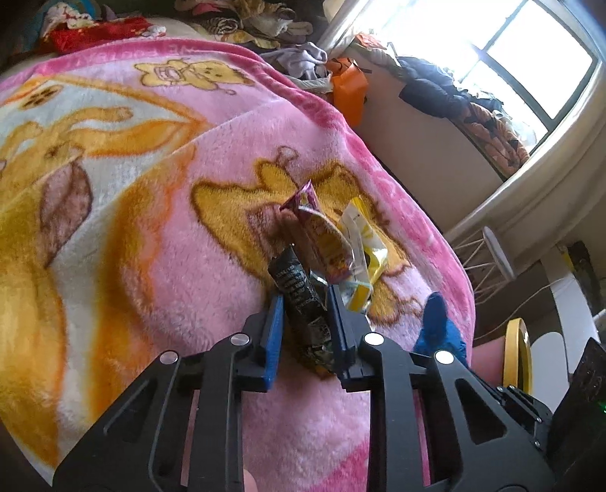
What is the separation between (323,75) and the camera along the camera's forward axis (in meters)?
1.089

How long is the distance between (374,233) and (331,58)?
156.5 cm

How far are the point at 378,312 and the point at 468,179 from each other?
4.438ft

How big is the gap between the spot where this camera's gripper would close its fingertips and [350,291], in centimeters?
3.6

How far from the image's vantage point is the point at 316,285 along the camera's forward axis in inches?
4.96

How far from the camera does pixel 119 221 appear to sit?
0.100 m

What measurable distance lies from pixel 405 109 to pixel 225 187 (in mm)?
1463

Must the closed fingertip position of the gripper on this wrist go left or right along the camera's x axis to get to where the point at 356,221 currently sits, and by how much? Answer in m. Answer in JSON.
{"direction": "right", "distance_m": 0.042}

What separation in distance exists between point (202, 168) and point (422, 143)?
144.2 centimetres

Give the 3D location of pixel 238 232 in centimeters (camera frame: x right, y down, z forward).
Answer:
(-4.4, -0.6, 15.3)

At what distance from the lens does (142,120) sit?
6.61 inches

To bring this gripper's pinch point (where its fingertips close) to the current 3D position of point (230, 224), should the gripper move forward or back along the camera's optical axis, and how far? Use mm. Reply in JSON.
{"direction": "forward", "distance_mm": 22}

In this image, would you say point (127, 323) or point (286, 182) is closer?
point (127, 323)

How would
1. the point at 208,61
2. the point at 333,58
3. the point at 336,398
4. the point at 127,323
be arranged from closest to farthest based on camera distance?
the point at 127,323 → the point at 336,398 → the point at 208,61 → the point at 333,58

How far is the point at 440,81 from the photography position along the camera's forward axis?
979mm

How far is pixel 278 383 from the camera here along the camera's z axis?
107 mm

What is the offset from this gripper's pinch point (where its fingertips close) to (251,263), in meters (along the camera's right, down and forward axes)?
(-0.033, -0.021, 0.015)

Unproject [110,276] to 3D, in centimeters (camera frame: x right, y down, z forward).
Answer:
(-10.0, 1.8, 8.9)

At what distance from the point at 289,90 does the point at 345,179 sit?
0.784 ft

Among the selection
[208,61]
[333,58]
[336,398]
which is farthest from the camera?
[333,58]

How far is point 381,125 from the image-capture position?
134.1 cm

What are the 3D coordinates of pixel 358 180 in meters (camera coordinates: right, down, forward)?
(0.065, -0.072, 0.266)

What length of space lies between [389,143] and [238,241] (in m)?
1.499

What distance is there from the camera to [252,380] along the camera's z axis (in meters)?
0.065

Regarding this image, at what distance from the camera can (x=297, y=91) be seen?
376 mm

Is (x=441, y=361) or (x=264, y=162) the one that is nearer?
(x=441, y=361)

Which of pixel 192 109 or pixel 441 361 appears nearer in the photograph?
pixel 441 361
